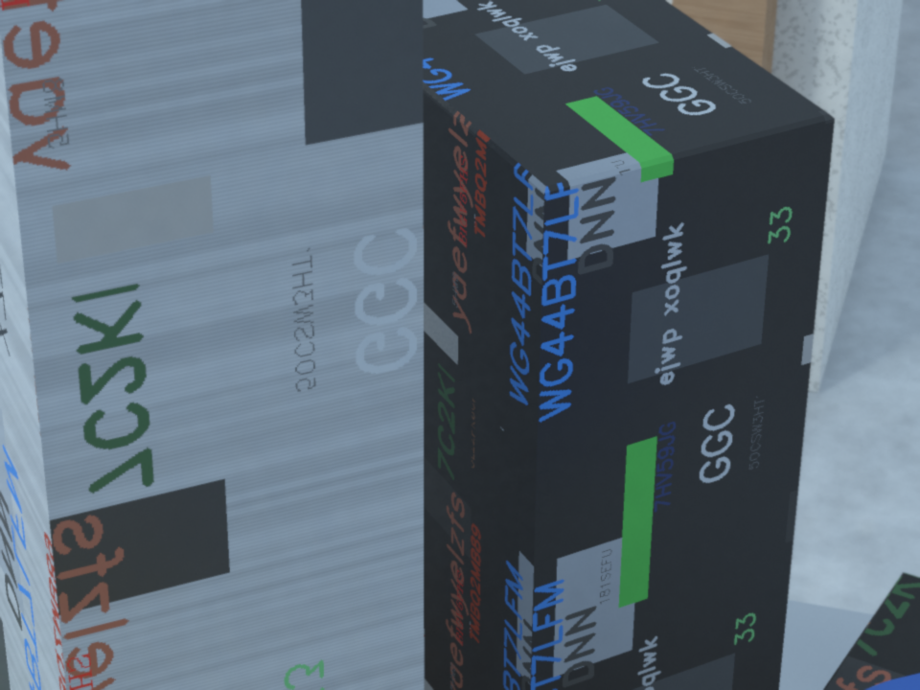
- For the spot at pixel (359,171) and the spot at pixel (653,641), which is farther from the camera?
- Of the two, the spot at pixel (359,171) and the spot at pixel (653,641), the farther is the spot at pixel (653,641).
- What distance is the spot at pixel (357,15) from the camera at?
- Judging by eye, the spot at pixel (357,15) is 34.8 centimetres from the camera.
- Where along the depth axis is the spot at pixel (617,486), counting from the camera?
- Along the camera's viewing axis, the spot at pixel (617,486) is 48.6 centimetres out.
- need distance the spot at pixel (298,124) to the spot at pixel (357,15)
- The spot at pixel (298,124) and the spot at pixel (357,15) are 1.8 centimetres apart.
